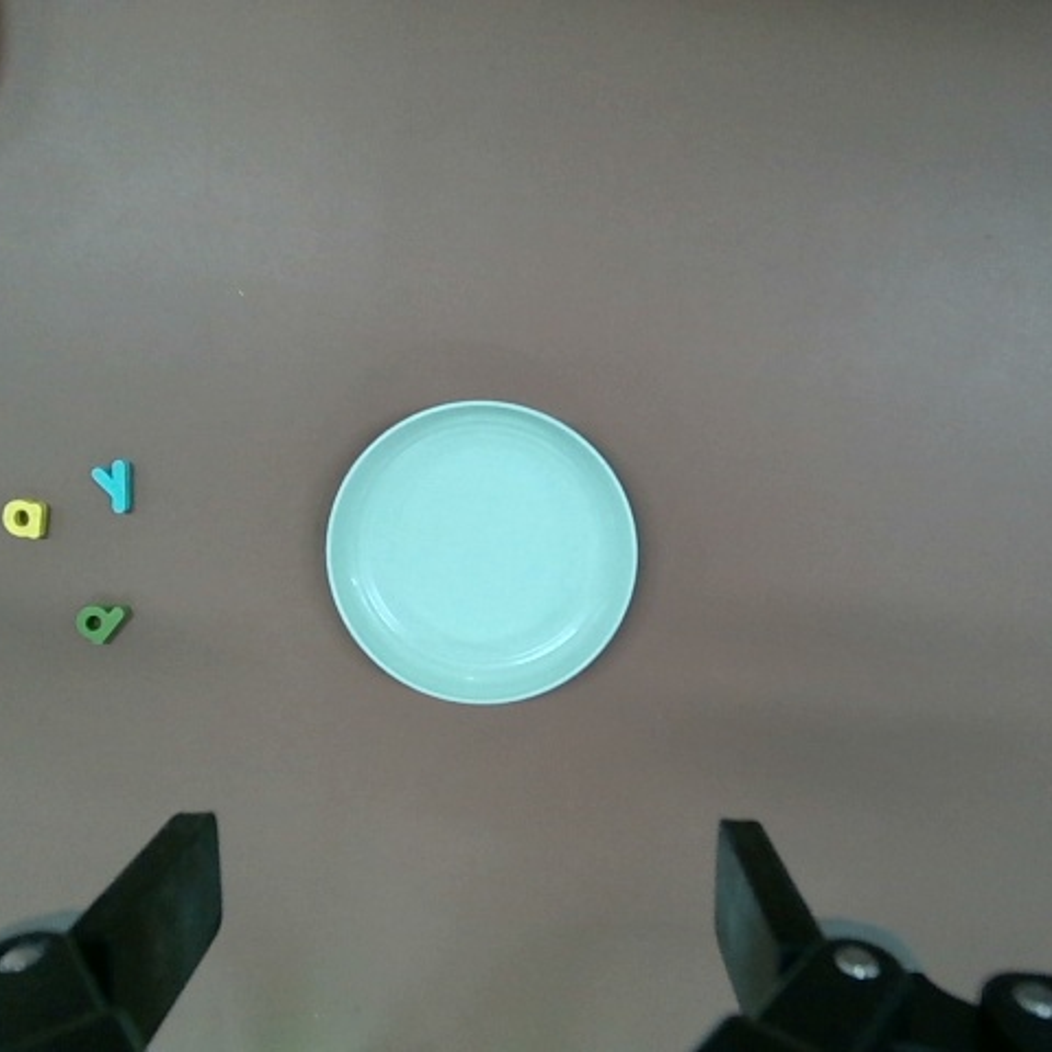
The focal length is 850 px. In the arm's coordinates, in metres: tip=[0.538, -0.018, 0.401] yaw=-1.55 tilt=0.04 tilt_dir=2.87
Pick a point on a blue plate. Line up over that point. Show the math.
Blue plate: pixel (478, 535)
Where the gripper would land: (516, 525)
Offset right in the image ≈ -0.024 m
Offset up in the image ≈ -0.006 m
Image right, in the arm's axes = (cos(yaw), sin(yaw)) = (cos(-1.55), sin(-1.55)) = (0.021, -1.000)
Image up, in the arm's axes = (-sin(yaw), cos(yaw)) = (1.000, 0.021)
Move = offset right * image right + offset up * image up = -0.024 * (0.021, -1.000) + (-0.006) * (1.000, 0.021) = (-0.007, 0.024) m
Goal = tip + move = (0.538, -0.018) + (-0.007, 0.024) = (0.531, 0.006) m
Length of the move = sqrt((-0.007)^2 + 0.024^2) = 0.025 m
Lined up before moving (within 0.02 m)? 0.025 >= 0.02, so no
